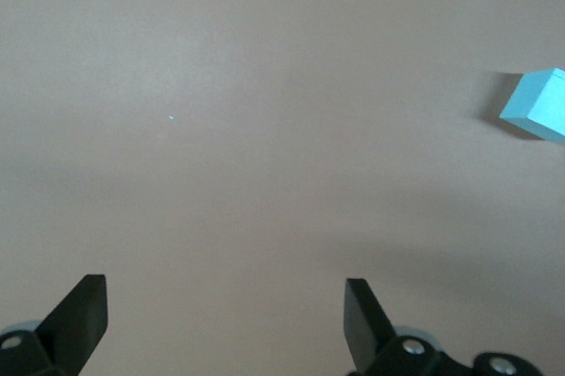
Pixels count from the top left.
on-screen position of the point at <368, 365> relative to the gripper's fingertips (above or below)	Below.
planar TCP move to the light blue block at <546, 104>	Right: 318 millimetres, then up: 82 millimetres.
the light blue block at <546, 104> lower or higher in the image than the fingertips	Higher.
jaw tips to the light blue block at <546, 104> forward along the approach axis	264 millimetres.
